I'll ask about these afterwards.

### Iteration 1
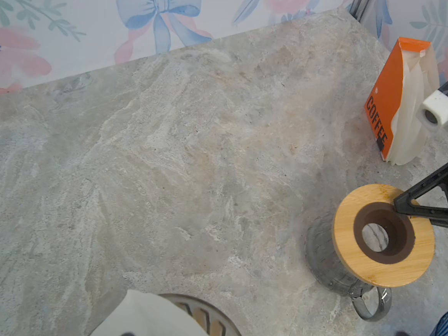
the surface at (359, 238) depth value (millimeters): 242

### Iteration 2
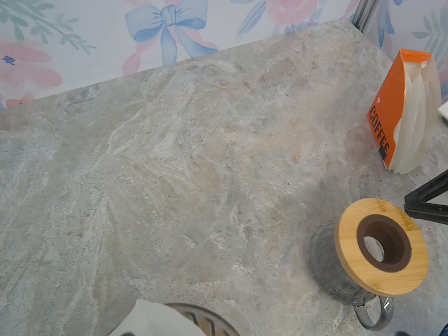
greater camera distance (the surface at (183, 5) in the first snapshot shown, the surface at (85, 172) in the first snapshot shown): surface at (183, 5) in the first snapshot shown
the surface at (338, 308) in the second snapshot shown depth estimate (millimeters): 309
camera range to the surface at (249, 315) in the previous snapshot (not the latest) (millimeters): 301
